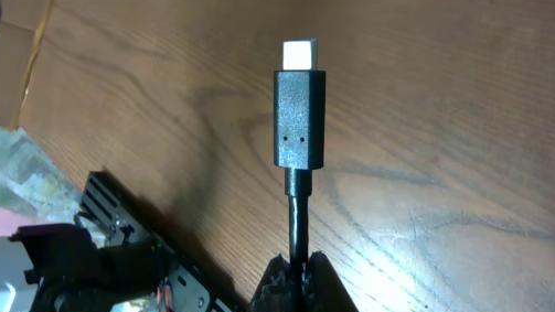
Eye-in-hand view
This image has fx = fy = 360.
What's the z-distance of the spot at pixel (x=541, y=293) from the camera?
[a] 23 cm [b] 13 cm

[a] 23 cm

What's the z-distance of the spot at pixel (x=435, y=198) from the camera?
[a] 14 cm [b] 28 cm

[b] 28 cm

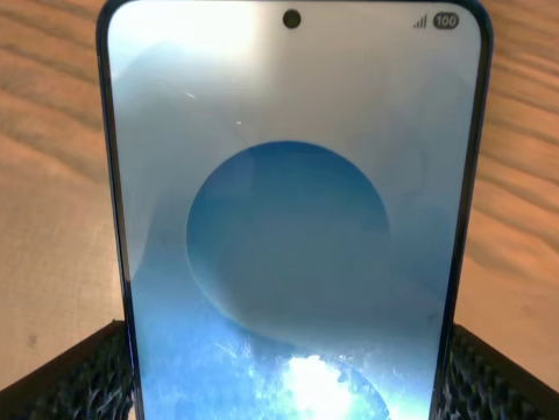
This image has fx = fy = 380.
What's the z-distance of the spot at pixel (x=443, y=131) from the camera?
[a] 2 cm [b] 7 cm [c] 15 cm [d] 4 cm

[b] 7 cm

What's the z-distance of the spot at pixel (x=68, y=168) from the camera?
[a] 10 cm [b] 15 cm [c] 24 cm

[b] 15 cm

